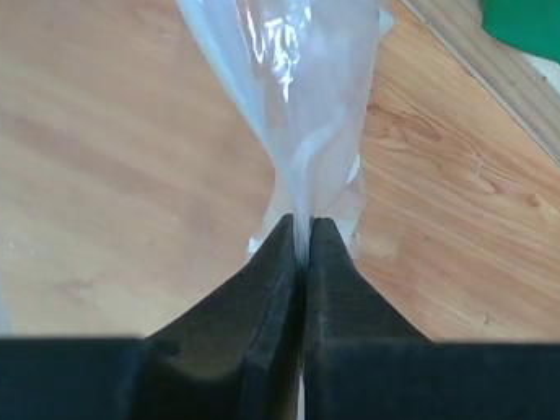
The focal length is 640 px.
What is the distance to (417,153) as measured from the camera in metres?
0.402

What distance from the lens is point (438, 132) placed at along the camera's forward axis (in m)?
0.408

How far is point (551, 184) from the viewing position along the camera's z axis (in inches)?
16.76

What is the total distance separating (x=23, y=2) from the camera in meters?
0.350

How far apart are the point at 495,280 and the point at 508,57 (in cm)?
14.4

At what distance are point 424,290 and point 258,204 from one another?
117 millimetres

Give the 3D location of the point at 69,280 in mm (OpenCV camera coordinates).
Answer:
(-108, 36, 342)

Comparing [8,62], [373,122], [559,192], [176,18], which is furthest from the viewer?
[559,192]

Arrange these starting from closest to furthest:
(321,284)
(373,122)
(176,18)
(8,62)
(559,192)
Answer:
(321,284) → (8,62) → (176,18) → (373,122) → (559,192)

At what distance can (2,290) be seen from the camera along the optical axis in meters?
0.334

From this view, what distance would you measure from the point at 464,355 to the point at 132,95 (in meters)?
0.347

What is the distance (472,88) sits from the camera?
41.8 cm

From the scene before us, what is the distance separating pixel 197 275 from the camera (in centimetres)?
35.9

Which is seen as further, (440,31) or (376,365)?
(440,31)

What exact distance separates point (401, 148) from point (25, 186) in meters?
0.219

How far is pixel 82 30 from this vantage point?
1.168ft

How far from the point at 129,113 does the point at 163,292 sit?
10.1cm

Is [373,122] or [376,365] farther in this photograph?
[373,122]

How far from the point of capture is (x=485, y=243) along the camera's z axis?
408mm

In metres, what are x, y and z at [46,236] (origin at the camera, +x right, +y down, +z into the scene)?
(-0.120, 0.013, 0.341)

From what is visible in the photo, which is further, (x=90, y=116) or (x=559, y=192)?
(x=559, y=192)

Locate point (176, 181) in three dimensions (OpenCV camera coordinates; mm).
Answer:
(-57, -17, 361)

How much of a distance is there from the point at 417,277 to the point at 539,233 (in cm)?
9.8
